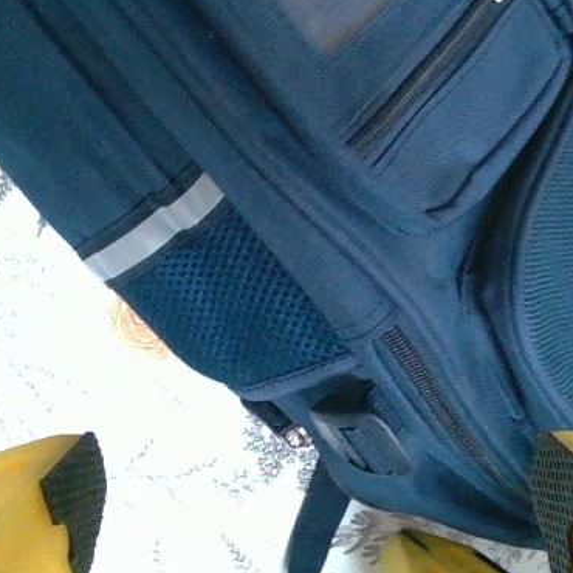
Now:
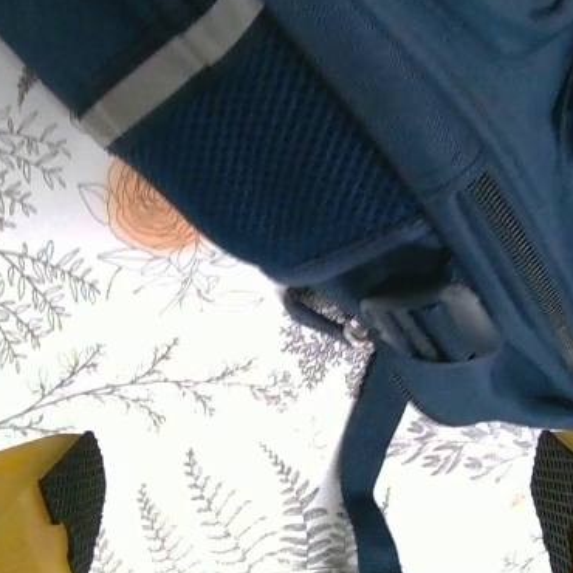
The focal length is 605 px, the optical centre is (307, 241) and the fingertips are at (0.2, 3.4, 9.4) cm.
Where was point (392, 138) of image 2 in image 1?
[323, 297]
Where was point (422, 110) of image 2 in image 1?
[344, 279]
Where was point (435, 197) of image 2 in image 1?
[357, 343]
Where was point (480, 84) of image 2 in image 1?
[391, 258]
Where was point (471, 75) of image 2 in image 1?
[383, 252]
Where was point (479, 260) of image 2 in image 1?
[395, 392]
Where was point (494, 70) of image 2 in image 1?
[403, 248]
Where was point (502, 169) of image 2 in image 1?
[410, 323]
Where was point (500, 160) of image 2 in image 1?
[409, 316]
